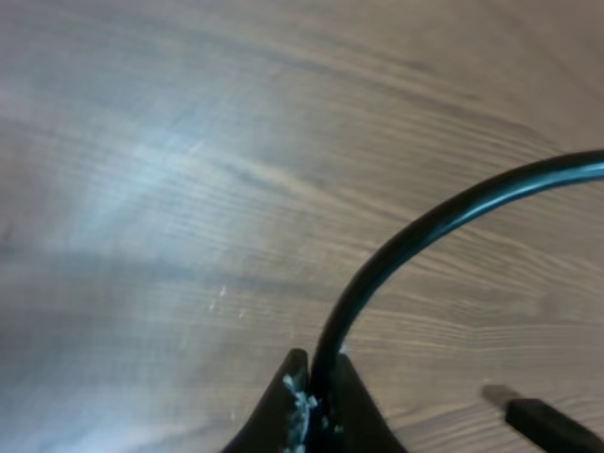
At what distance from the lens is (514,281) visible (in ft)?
1.335

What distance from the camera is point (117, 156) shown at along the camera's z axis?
226 millimetres

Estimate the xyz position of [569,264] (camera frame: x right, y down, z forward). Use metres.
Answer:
(0.313, 0.045, 0.459)

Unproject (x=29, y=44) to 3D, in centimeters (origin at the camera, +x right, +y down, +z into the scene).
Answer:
(-13.2, -8.9, 20.5)

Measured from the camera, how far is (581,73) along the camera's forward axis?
460 mm

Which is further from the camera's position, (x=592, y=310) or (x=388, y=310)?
(x=592, y=310)

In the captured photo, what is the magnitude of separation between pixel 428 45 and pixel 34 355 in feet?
1.137

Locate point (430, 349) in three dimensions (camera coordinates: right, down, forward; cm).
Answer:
(11.2, 10.7, 35.0)

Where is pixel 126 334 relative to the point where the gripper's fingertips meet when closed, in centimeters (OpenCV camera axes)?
(-10.1, 2.6, 13.6)

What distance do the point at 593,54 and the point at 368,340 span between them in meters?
0.451

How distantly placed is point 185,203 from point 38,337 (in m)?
0.100

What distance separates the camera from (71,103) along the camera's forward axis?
0.214m

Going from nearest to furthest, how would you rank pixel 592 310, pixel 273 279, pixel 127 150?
pixel 127 150 < pixel 273 279 < pixel 592 310

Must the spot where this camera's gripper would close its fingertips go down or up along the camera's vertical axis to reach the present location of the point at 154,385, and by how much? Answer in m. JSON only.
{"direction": "down", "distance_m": 0.058}

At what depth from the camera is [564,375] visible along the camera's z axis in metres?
0.463

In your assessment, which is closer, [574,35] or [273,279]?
[273,279]

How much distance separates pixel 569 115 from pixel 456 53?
0.644 feet

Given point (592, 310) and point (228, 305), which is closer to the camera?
point (228, 305)

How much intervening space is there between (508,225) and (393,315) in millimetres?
169

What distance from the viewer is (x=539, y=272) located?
42.8 centimetres

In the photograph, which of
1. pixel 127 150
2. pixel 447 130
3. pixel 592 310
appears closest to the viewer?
pixel 127 150

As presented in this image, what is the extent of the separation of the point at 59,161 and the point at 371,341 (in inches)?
9.42

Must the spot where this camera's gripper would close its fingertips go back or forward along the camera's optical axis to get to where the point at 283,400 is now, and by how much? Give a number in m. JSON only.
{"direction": "back", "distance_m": 0.025}

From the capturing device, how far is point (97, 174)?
221mm

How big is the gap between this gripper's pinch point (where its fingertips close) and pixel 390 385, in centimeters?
26.1

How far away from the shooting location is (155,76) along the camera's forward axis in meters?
0.234

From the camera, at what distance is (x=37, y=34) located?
20.7 cm
